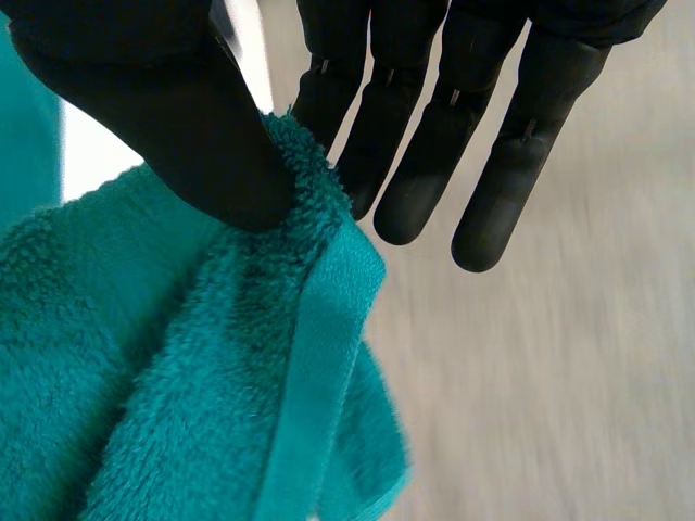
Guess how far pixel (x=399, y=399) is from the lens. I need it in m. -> Approx. 0.587 m
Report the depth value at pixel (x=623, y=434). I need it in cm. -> Approx. 48.0 cm
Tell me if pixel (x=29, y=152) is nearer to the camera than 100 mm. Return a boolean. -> False
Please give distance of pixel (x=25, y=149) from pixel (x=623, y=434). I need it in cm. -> Approx. 63.2 cm
